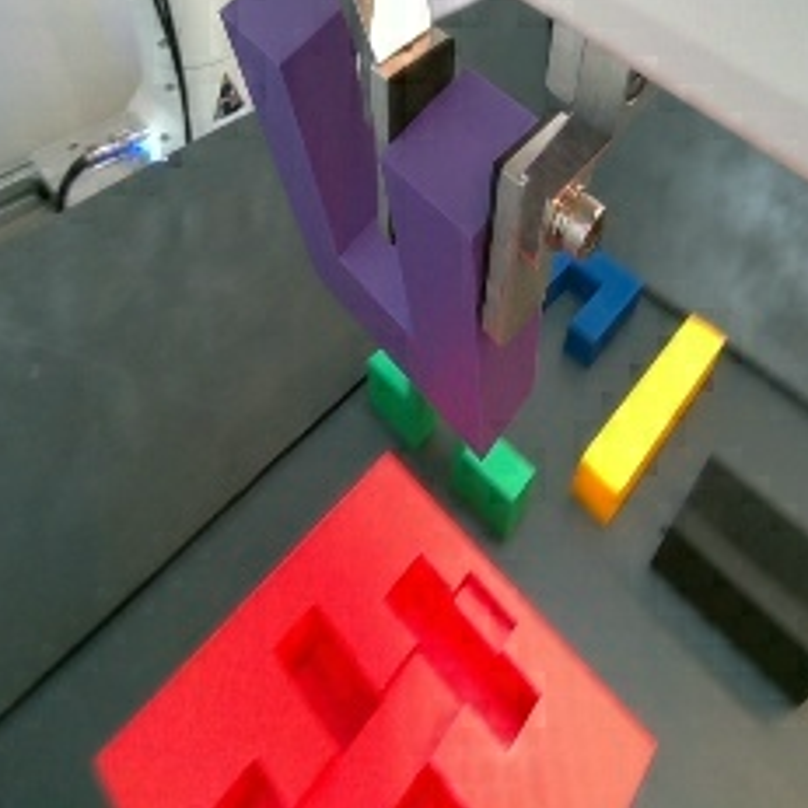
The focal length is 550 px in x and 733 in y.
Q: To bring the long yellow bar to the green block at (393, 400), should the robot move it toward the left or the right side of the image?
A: left
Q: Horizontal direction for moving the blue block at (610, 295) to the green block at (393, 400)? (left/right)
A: left
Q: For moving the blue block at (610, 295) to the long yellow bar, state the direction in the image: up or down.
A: down
